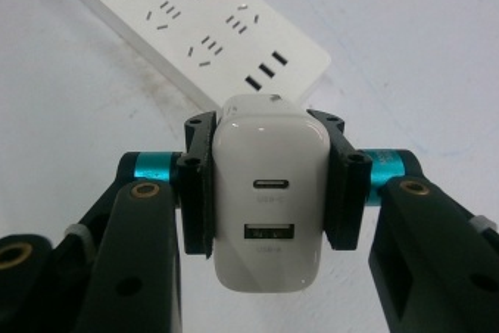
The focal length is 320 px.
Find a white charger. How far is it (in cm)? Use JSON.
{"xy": [271, 146], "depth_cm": 8.8}
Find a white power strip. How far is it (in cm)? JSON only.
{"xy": [215, 39], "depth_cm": 22.7}
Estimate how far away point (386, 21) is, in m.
0.280
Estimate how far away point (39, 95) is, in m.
0.236
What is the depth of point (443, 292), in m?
0.049
